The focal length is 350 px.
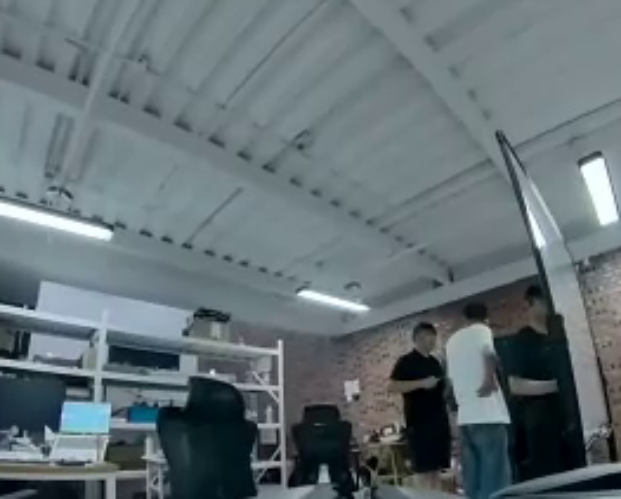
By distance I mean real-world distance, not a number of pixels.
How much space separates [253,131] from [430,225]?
7.286 ft

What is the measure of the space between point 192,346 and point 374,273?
257.9 cm

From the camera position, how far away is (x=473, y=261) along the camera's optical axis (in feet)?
15.263

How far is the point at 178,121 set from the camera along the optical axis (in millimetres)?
2563

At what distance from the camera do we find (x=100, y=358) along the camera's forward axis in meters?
2.848

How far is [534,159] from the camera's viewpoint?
2.844 meters

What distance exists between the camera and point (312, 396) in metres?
5.133

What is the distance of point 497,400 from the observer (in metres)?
2.076

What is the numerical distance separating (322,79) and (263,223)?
1791mm

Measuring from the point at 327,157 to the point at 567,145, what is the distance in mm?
2065

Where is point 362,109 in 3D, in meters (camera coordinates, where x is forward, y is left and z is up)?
(2.504, -0.350, 0.994)

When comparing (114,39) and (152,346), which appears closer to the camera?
(114,39)

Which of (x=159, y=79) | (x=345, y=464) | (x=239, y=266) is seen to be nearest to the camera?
(x=159, y=79)

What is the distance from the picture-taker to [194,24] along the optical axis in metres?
1.914

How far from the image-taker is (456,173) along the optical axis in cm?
308.6

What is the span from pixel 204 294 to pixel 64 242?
1752mm

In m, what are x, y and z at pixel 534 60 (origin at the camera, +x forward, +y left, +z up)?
(1.990, -1.388, 1.286)

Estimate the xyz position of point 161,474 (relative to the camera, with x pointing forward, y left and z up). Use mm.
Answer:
(2522, 1304, -1814)

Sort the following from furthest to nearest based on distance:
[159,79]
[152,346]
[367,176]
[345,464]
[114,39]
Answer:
[152,346] → [367,176] → [345,464] → [159,79] → [114,39]

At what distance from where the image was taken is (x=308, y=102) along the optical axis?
2453mm

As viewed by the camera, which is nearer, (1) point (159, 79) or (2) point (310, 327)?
(1) point (159, 79)

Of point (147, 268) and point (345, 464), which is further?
point (147, 268)

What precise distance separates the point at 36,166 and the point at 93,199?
65.1cm
